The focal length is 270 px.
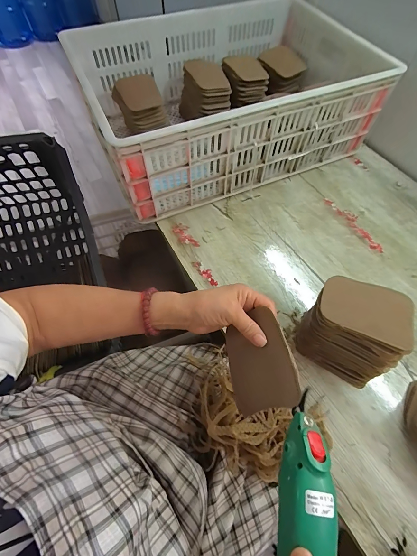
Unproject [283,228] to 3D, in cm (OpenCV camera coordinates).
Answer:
(16.1, -10.5, 57.8)

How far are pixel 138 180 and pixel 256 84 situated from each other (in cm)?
46.7

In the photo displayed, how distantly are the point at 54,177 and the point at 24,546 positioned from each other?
0.698 meters

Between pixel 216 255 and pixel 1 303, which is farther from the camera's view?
pixel 216 255

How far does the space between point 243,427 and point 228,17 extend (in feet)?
3.079

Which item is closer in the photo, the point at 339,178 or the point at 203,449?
the point at 203,449

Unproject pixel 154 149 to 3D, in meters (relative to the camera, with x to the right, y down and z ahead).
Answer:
(-0.088, -0.209, 0.445)

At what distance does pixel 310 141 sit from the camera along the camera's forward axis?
59.8 centimetres

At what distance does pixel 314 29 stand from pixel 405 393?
0.891 m

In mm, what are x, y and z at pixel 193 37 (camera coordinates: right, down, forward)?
(-37, -609, 702)

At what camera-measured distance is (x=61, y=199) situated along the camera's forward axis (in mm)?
762

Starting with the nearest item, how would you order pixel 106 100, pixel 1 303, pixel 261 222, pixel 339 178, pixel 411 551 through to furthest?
pixel 1 303, pixel 411 551, pixel 261 222, pixel 339 178, pixel 106 100

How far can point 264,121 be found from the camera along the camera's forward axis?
0.504m

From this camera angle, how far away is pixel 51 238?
756 millimetres

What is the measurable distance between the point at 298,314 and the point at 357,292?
0.387 ft

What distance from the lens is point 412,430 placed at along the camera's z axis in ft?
1.214

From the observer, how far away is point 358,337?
1.146ft

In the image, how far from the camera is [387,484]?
35.0 cm

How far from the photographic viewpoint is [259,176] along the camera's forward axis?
0.618 metres

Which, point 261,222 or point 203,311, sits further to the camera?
point 261,222

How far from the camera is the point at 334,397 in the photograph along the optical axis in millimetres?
402

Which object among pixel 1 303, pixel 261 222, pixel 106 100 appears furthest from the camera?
pixel 106 100

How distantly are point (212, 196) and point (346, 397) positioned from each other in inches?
18.23
